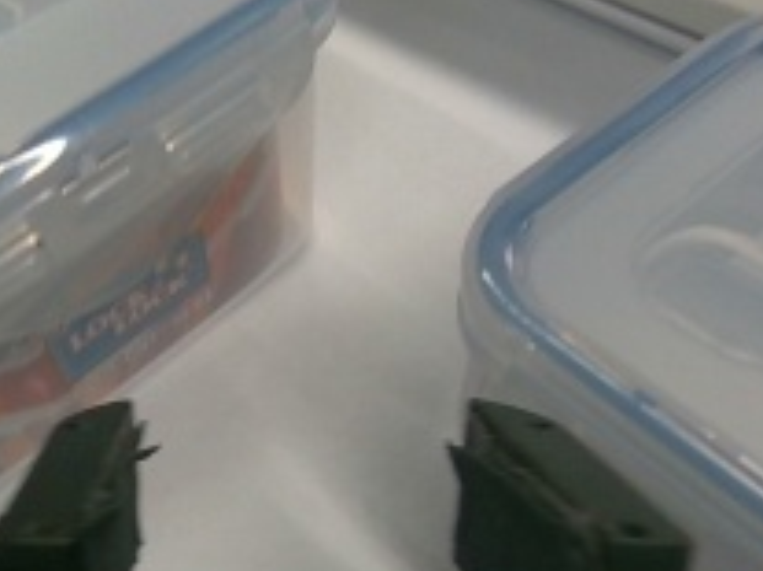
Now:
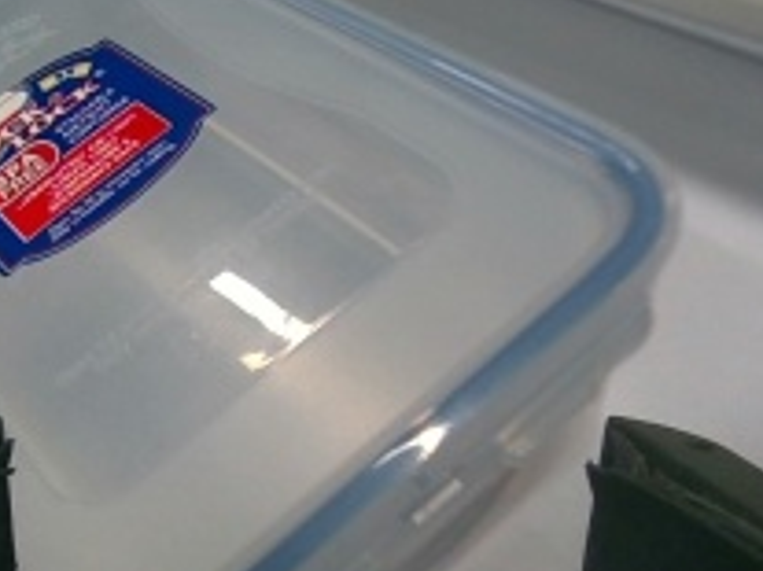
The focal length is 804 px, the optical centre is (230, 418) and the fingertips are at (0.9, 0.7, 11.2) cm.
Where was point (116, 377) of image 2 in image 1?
out of view
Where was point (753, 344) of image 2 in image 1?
[443, 183]
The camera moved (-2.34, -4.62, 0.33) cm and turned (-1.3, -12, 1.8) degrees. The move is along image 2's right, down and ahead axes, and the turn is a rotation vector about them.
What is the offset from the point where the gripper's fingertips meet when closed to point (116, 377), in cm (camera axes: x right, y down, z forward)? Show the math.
In image 1: out of view, so can't triangulate
Estimated depth ~ 13.2 cm
Right of the camera = (x - centre x) * depth / focal length = (116 - 230) * 13.2 / 804 = -1.9 cm
Down from the camera = (y - centre y) * depth / focal length = (377 - 418) * 13.2 / 804 = -0.7 cm
From the fingertips = (right, down, depth) - fingertips = (-1.9, -0.7, 13.2) - (0.9, 0.7, 11.2) = (-2.8, -1.4, 2.0) cm
Is that point where the fingertips would close? no
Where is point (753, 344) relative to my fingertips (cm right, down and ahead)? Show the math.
In image 1: (443, 183)
Lens distortion: small
Corrected for the turn = (443, 183) rotated by (1.3, 12, -1.8) degrees = (630, 133)
Parallax in y = 133 - 344 = -211 px
Pixels from centre = 133 - 418 = -285 px
Depth = (focal length * move down - pixels from centre * move ahead) / parallax = (804 * (-4.62) - (-285) * 0.33) / (-211) = (-3714.48 - (-94.05)) / (-211) = -3620.43 / (-211) = 17.2 cm
Right of the camera = (x - centre x) * depth / focal length = (753 - 230) * 17.2 / 804 = 11.2 cm
Down from the camera = (y - centre y) * depth / focal length = (344 - 418) * 17.2 / 804 = -1.6 cm
From the fingertips = (right, down, depth) - fingertips = (11.2, -1.6, 17.2) - (0.9, 0.7, 11.2) = (10.3, -2.3, 6.0) cm
Is that point where the fingertips would close? no
